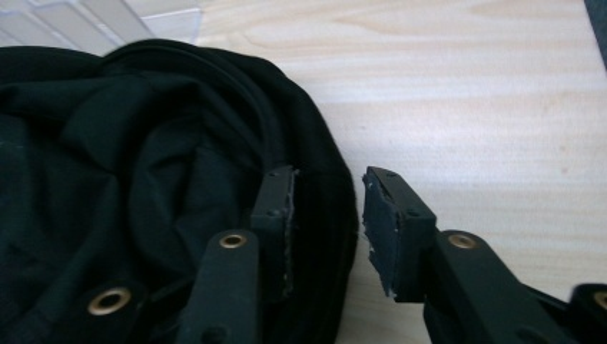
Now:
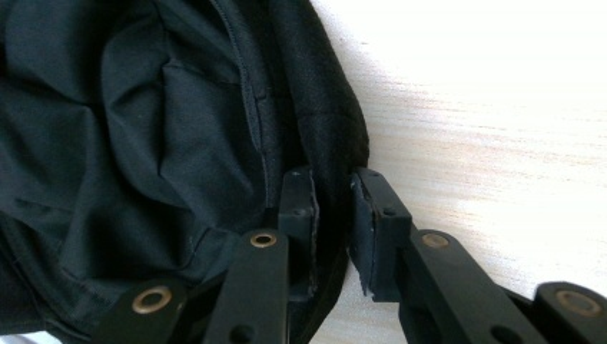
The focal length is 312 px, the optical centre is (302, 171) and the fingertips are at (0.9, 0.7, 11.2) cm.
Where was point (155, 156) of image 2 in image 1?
[172, 211]
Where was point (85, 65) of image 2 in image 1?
[128, 142]
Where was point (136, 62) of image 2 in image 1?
[175, 141]
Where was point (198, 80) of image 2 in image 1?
[222, 160]
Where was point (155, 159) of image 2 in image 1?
[171, 213]
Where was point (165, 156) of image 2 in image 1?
[181, 213]
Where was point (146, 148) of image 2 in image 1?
[166, 203]
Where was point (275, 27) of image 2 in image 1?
[293, 123]
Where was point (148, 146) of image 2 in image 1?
[168, 203]
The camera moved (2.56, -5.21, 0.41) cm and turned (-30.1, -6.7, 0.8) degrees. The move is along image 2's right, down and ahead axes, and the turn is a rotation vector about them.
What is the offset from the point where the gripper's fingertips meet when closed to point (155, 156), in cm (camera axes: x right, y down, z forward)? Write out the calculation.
Same point in image 1: (172, 211)
Lens distortion: small
Without the rotation = (172, 211) rotated by (30.1, 6.7, -0.8) degrees = (205, 43)
Disparity in y = 43 - 156 = -113 px
Pixels from centre = 43 - 171 = -128 px
Depth = (focal length * move down - pixels from centre * move ahead) / disparity = (312 * (-5.21) - (-128) * 0.41) / (-113) = (-1625.52 - (-52.48)) / (-113) = -1573.04 / (-113) = 13.9 cm
Right of the camera = (x - centre x) * depth / focal length = (155 - 302) * 13.9 / 312 = -6.5 cm
Down from the camera = (y - centre y) * depth / focal length = (156 - 171) * 13.9 / 312 = -0.7 cm
Offset = (right, down, depth) - fingertips = (-6.5, -0.7, 13.9) - (0.9, 0.7, 11.2) = (-7.4, -1.4, 2.7) cm
If I closed now, would that point be between the fingertips? no
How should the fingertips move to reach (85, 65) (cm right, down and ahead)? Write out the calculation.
Same point in image 1: (128, 142)
Lens distortion: small
Without the rotation = (128, 142) rotated by (30.1, 6.7, -0.8) degrees = (142, -39)
Disparity in y = -39 - 65 = -104 px
Pixels from centre = -39 - 171 = -210 px
Depth = (focal length * move down - pixels from centre * move ahead) / disparity = (312 * (-5.21) - (-210) * 0.41) / (-104) = (-1625.52 - (-86.1)) / (-104) = -1539.42 / (-104) = 14.8 cm
Right of the camera = (x - centre x) * depth / focal length = (85 - 302) * 14.8 / 312 = -10.3 cm
Down from the camera = (y - centre y) * depth / focal length = (65 - 171) * 14.8 / 312 = -5.0 cm
Offset = (right, down, depth) - fingertips = (-10.3, -5.0, 14.8) - (0.9, 0.7, 11.2) = (-11.2, -5.7, 3.6) cm
If I closed now, would that point be between the fingertips? no
